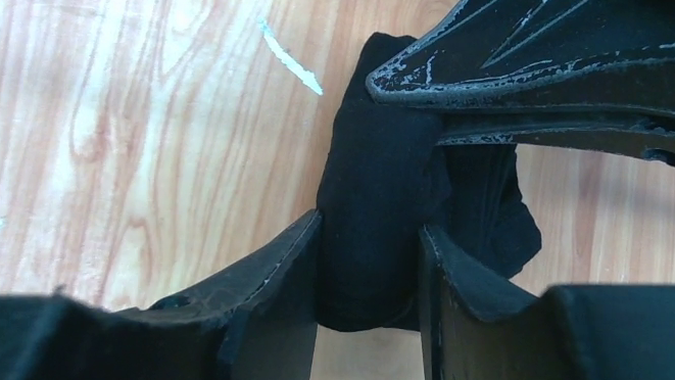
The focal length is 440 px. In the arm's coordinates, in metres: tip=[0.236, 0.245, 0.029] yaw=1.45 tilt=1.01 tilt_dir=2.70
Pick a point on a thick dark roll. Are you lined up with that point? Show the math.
Thick dark roll: at (377, 163)
Going straight down, the gripper lands at: (369, 224)
Gap right in the image ≈ -0.007 m
Gap up in the image ≈ 0.019 m
Image right, in the arm's axes = (cos(yaw), sin(yaw)) = (cos(1.45), sin(1.45)) = (0.121, 0.993)
Image up, in the arm's axes = (-sin(yaw), cos(yaw)) = (-0.993, 0.121)
Move = gap right * image right + gap up * image up = -0.007 * (0.121, 0.993) + 0.019 * (-0.993, 0.121) = (-0.020, -0.005) m
Goal = tip + move = (0.236, 0.245) + (-0.020, -0.005) = (0.216, 0.240) m
Length of the move = sqrt((-0.020)^2 + (-0.005)^2) = 0.021 m
Lined up (within 0.02 m)? 0.021 >= 0.02, so no
